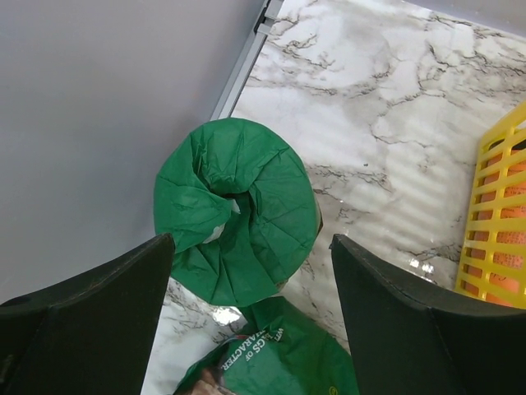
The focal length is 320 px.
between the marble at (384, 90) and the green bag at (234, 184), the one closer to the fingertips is the green bag.
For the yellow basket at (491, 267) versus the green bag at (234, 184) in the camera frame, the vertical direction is down.
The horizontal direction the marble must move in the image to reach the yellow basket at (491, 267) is right.
